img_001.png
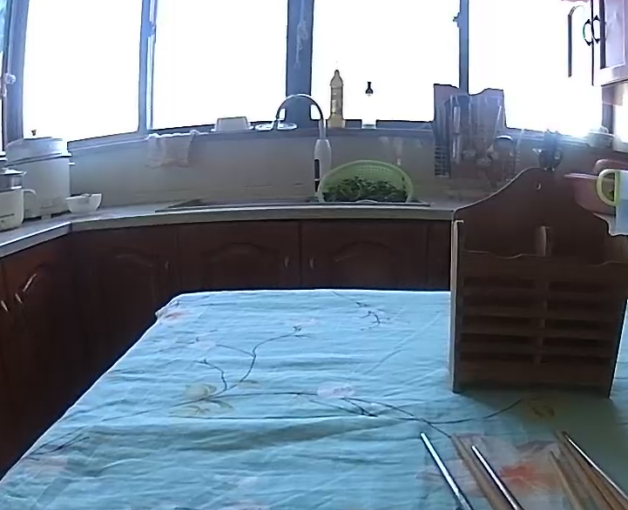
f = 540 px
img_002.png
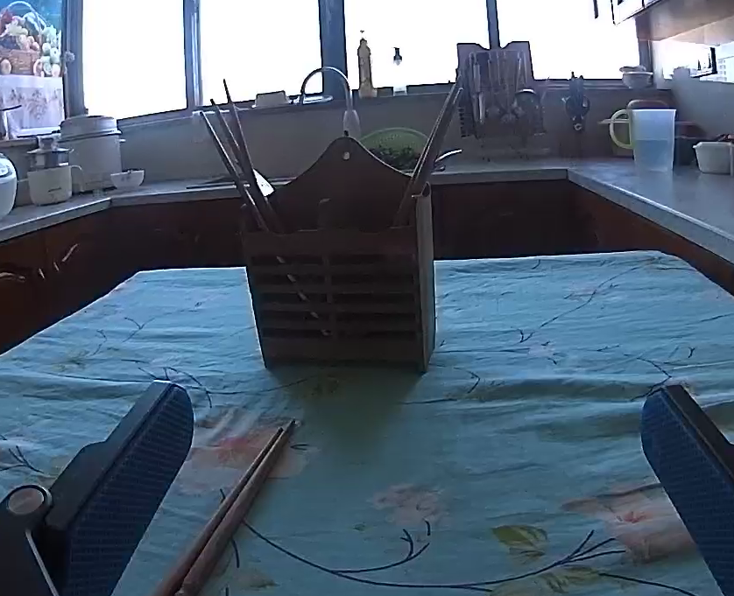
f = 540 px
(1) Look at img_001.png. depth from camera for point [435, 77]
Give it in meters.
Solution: Roughly 2.33 m.
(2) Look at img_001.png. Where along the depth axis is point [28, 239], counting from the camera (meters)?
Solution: Roughly 1.32 m.
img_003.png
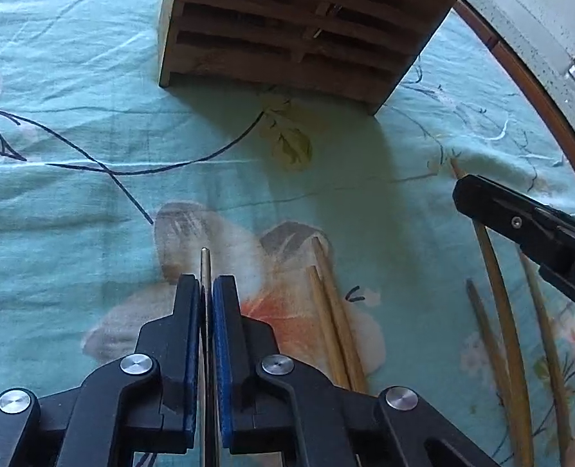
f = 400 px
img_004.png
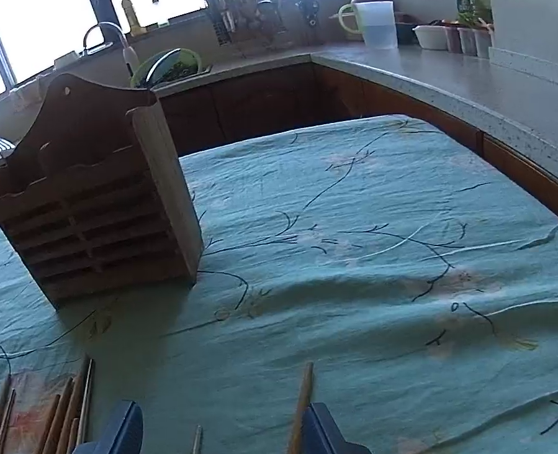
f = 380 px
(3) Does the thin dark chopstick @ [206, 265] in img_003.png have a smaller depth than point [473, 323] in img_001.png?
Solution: Yes.
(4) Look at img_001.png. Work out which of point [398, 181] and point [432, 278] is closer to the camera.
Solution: Point [432, 278].
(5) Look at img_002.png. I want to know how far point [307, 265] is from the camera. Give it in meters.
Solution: Roughly 0.39 m.
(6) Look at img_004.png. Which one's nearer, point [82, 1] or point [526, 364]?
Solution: Point [526, 364].
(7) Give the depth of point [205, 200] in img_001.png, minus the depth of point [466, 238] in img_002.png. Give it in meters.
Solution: 0.77 m.
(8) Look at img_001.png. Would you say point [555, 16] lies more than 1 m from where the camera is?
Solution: Yes.
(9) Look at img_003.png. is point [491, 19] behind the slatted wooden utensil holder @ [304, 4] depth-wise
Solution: Yes.
